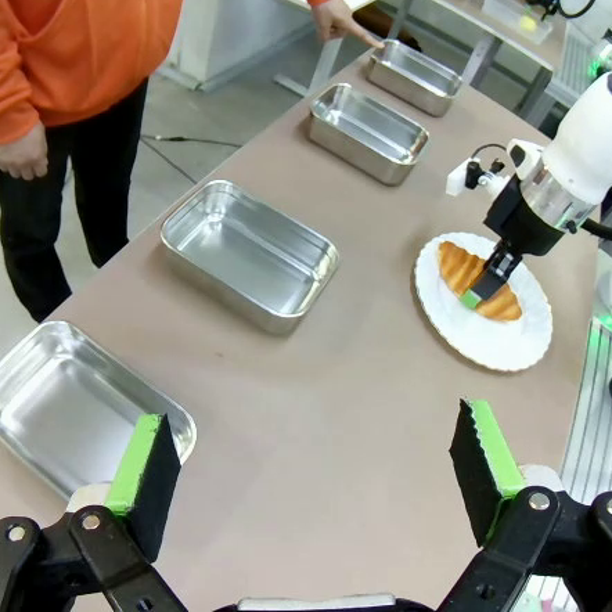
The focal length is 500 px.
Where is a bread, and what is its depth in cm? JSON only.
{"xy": [460, 266], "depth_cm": 64.6}
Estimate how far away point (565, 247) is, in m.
0.784
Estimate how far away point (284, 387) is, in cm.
52.0
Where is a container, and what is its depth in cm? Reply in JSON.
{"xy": [370, 151], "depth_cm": 70.3}
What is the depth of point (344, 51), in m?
2.593
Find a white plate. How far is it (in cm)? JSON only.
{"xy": [500, 345], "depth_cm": 60.7}
